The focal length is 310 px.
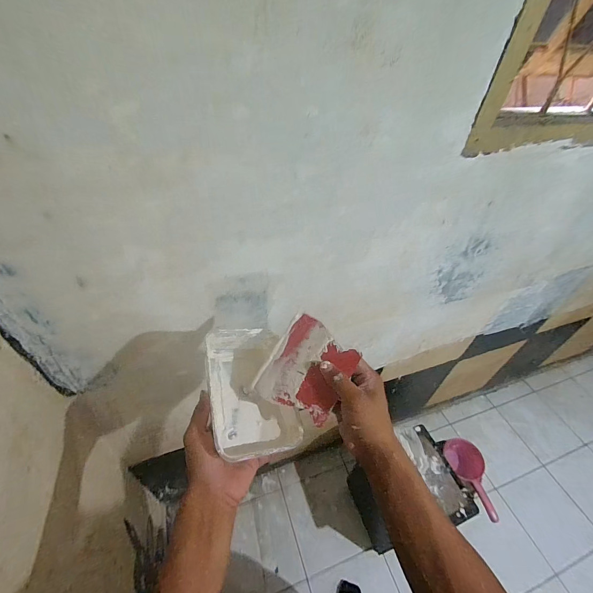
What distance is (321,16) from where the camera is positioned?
0.319 m

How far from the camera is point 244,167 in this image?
0.397 m

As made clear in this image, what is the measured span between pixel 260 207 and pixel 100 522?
2.311 ft

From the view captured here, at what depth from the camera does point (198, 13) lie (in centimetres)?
28.6

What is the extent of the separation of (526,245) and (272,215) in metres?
0.663

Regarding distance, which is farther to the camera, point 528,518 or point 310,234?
point 528,518

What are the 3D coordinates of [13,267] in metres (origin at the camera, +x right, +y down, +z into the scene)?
(-0.353, -0.036, 0.380)

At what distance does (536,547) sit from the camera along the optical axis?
1148mm

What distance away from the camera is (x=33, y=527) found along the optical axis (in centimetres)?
42.0

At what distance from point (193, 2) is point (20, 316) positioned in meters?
0.443

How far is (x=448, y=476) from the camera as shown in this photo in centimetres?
97.4

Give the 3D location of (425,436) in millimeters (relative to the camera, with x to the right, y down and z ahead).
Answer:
(453, 492, 1073)

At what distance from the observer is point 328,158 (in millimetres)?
428

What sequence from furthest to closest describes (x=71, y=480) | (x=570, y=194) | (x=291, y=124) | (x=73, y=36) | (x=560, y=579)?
(x=560, y=579) > (x=570, y=194) > (x=71, y=480) > (x=291, y=124) > (x=73, y=36)

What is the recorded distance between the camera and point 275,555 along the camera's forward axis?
1.081 metres

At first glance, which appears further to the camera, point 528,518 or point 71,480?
point 528,518

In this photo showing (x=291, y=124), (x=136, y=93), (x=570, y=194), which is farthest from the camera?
(x=570, y=194)

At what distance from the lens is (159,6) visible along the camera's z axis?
0.273 meters

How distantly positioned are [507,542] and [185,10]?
1793 mm

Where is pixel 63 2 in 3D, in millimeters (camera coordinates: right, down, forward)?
(-193, -244, 253)

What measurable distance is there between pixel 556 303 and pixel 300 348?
113.9cm

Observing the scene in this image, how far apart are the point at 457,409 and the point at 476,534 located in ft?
1.623
